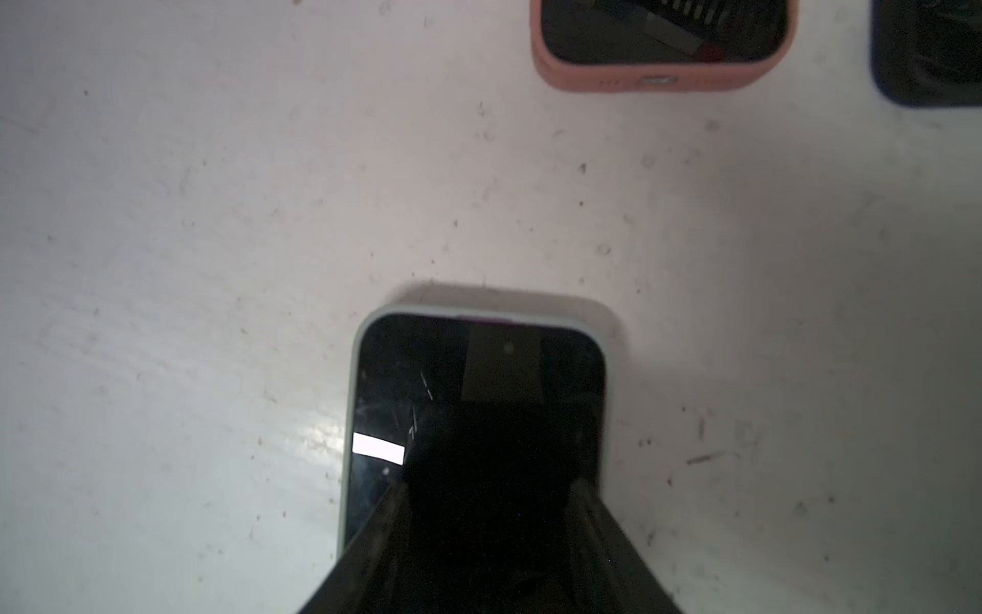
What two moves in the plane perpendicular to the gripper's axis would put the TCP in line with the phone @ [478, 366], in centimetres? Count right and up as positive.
[-0.2, 3.3]
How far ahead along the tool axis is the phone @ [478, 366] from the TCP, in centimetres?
1.1
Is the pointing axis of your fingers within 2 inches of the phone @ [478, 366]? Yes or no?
Yes.
